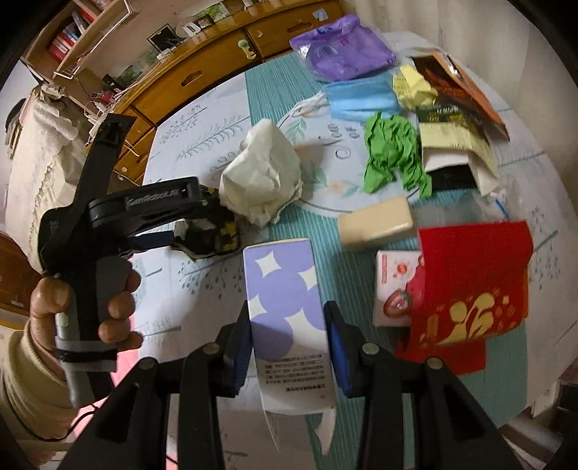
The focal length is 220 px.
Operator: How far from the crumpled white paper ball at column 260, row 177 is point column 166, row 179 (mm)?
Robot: 238
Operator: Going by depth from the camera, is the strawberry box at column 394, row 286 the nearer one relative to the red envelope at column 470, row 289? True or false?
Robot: False
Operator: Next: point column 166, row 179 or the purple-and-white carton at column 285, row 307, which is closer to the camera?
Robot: purple-and-white carton at column 285, row 307
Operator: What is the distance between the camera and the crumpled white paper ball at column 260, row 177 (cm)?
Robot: 17.6
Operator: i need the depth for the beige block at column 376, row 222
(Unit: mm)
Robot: 148
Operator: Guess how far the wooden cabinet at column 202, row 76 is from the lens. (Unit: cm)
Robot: 55.7
